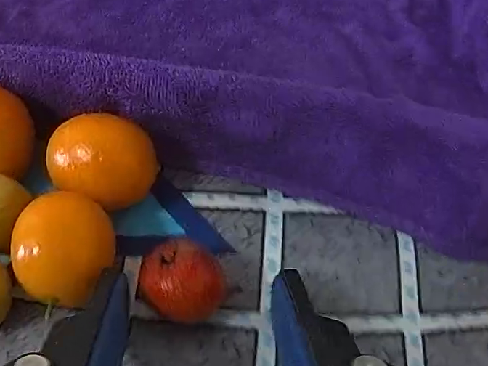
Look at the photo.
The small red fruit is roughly 2.4 cm across.
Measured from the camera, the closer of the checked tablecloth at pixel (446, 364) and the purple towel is the checked tablecloth.
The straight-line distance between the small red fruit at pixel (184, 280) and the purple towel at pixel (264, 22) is 12.9 cm.
